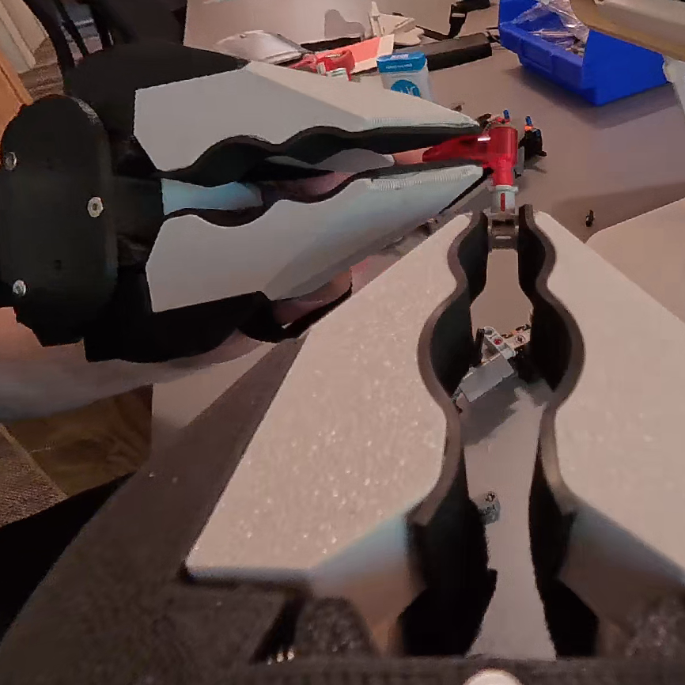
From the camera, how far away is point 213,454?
0.083 meters

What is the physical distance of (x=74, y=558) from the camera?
76 millimetres

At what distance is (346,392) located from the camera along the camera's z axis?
8.8cm

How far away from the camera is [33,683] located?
2.61 inches

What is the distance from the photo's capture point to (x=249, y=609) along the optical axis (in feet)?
0.221

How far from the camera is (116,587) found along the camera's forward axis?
0.236ft

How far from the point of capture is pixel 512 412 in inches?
13.66
